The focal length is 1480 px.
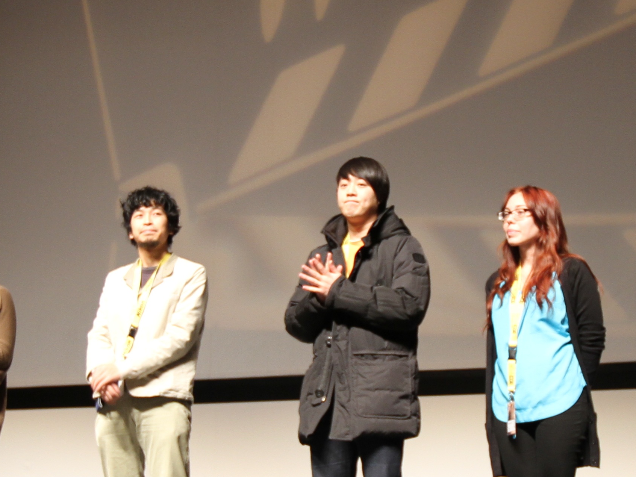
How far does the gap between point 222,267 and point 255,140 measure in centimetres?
49

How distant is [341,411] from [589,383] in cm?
60

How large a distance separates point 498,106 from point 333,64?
2.24 feet

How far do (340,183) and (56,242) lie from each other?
258 centimetres

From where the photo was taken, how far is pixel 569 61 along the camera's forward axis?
493 centimetres

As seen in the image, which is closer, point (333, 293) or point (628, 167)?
point (333, 293)

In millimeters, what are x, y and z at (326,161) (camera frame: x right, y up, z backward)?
(30, 279, -5345)

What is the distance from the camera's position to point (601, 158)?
191 inches

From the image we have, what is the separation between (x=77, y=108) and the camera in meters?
6.00

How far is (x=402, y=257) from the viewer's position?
3612mm

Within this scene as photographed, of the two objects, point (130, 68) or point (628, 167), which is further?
point (130, 68)

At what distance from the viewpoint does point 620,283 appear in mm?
4770

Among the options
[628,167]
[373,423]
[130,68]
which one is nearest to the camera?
[373,423]

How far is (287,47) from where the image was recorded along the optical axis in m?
5.49

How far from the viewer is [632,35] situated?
482 cm

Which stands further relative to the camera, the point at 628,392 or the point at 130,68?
the point at 130,68

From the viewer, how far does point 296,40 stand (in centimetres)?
548

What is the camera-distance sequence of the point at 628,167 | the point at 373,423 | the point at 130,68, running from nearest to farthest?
the point at 373,423 < the point at 628,167 < the point at 130,68

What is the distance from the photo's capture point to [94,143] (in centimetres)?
594

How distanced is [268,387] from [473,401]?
0.82 metres

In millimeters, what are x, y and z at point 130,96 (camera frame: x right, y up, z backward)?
(-739, 564, -5869)

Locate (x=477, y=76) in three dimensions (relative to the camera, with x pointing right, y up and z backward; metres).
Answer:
(0.55, 0.56, -5.10)

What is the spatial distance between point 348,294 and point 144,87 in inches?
100
